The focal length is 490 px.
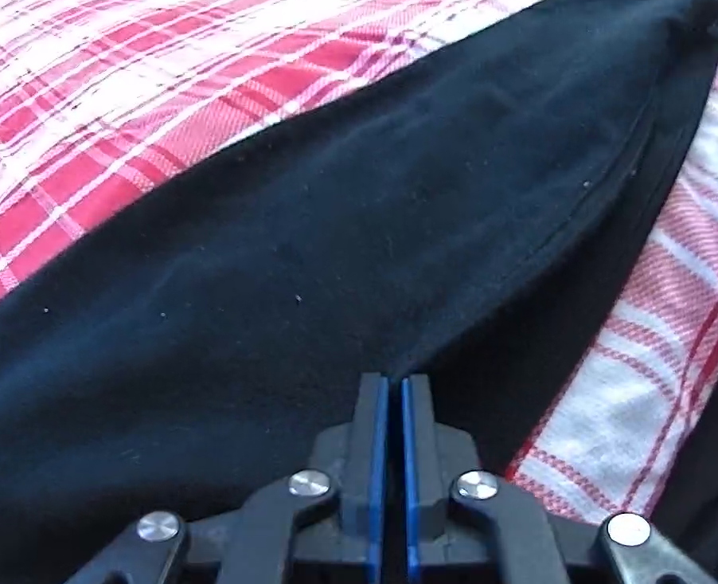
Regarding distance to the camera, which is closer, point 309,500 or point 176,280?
point 309,500

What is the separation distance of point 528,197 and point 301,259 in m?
0.094

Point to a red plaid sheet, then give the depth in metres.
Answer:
[90, 80], 0.294 metres

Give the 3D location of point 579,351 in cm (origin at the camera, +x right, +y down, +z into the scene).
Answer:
(7.8, 2.2, 16.0)

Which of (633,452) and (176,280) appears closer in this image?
(633,452)

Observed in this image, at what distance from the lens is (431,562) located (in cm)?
6.6

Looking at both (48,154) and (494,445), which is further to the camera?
(48,154)

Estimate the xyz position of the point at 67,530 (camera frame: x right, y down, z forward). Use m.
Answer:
(-0.092, 0.075, 0.120)

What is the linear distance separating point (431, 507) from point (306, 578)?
0.023 meters

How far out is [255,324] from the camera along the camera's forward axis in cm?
16.3

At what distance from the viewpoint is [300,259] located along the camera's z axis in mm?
177

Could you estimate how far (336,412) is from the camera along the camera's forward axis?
0.478 feet

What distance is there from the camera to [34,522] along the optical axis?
118mm

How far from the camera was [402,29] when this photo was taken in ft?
0.925

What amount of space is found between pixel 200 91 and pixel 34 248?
13.5cm

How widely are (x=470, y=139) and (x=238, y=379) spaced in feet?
0.471

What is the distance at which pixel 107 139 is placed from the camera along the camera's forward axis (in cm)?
24.1

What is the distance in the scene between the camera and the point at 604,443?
14.4 cm
